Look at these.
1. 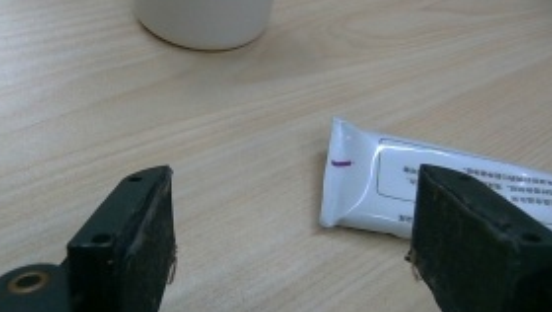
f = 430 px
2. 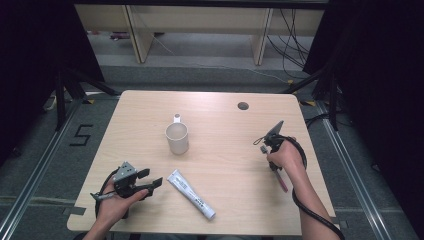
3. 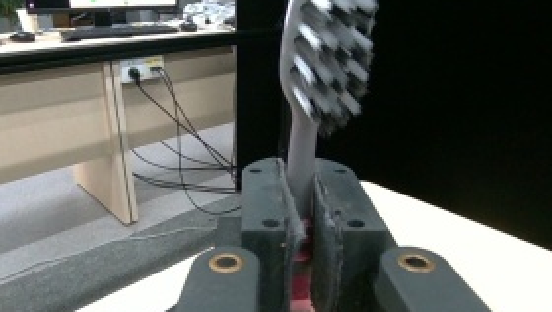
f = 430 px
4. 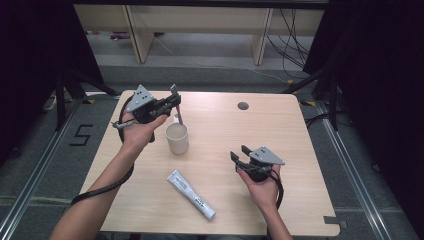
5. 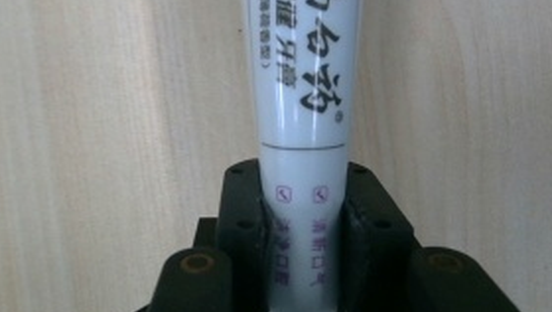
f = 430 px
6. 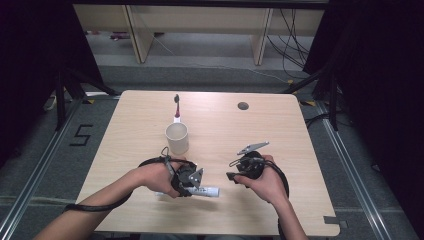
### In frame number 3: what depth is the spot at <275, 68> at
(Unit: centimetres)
145.9

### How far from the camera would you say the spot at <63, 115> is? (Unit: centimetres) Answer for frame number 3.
144.9

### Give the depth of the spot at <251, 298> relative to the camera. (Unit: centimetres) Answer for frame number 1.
12.7

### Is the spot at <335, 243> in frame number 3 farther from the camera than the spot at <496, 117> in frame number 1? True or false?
False.

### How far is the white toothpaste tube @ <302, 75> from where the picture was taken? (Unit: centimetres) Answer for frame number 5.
6.3

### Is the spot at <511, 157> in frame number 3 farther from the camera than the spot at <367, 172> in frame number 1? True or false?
True.

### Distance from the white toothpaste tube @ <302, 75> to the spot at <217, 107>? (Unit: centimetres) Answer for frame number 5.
8.4

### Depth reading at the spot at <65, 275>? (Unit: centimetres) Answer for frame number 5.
14.6

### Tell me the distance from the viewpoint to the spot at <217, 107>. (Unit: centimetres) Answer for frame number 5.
14.4

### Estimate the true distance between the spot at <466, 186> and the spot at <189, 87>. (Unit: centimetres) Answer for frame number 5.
9.7

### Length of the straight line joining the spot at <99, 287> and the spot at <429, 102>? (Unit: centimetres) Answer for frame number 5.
12.8

